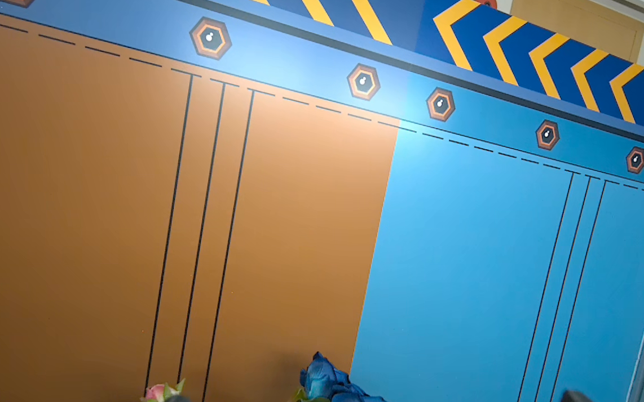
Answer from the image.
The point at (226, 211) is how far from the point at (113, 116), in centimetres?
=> 16.4 cm
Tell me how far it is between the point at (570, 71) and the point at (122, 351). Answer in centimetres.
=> 74.7 cm
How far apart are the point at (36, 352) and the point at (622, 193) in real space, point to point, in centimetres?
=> 89.1 cm
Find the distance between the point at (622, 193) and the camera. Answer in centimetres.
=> 59.3 cm
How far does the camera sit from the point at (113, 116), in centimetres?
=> 48.8 cm
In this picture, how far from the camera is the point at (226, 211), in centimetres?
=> 52.0 cm
